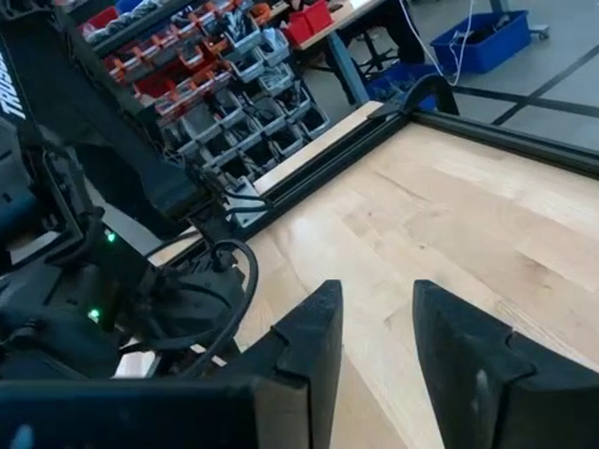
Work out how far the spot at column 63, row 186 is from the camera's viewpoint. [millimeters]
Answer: About 287 millimeters.
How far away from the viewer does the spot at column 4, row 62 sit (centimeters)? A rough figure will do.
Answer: About 34 centimeters.
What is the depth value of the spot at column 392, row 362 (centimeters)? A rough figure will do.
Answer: About 35 centimeters.
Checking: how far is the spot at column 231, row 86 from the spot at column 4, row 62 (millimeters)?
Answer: About 1834 millimeters.
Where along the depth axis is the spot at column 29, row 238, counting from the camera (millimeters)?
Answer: About 278 millimeters.
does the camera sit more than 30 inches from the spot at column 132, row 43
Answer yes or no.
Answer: Yes.
